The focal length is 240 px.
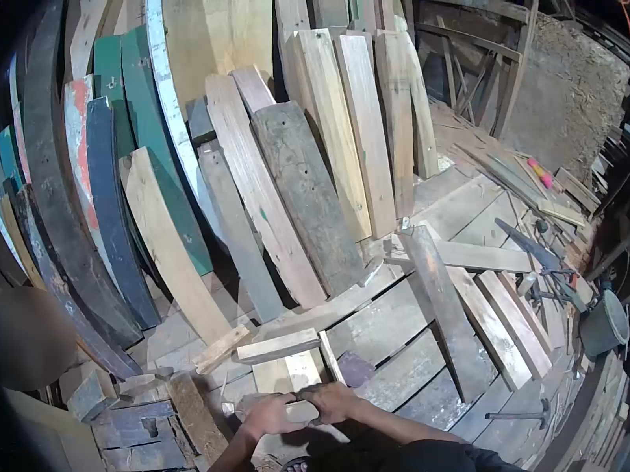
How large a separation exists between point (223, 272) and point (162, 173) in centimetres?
40.1

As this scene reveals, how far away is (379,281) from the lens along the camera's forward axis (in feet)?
2.68

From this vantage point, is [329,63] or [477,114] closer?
[329,63]

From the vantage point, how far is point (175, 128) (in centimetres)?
54.5

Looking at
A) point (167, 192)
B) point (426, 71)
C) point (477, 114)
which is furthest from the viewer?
point (426, 71)

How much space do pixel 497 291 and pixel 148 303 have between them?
4.023 ft

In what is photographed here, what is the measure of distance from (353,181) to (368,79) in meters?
0.36

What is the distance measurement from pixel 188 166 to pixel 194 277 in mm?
326

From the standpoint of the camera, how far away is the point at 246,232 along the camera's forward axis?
648 mm

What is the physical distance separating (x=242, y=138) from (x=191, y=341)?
66.2 cm

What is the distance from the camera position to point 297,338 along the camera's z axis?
57.7 cm

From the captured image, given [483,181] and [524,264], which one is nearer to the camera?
[524,264]

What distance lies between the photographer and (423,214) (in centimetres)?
97.7

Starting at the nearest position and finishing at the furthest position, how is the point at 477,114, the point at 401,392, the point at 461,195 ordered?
the point at 401,392 → the point at 461,195 → the point at 477,114

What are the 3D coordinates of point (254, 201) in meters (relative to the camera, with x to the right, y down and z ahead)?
(-0.160, -0.089, 0.622)

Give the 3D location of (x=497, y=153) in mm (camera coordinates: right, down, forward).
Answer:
(1134, -529, 1144)

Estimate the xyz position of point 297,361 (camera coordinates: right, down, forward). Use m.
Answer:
(-0.058, 0.363, 0.637)

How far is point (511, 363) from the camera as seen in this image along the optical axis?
521 mm

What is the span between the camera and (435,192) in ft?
3.46

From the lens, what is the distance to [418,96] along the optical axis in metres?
0.87

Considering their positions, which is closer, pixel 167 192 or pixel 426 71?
pixel 167 192

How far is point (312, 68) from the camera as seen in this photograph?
0.59m

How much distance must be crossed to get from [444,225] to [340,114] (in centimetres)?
65.0
